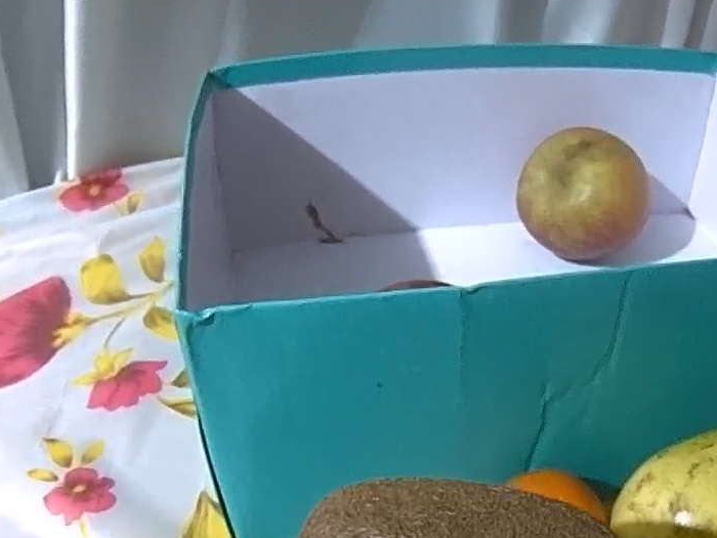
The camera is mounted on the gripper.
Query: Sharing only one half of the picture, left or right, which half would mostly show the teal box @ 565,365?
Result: right
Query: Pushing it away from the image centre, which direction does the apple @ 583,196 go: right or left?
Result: right
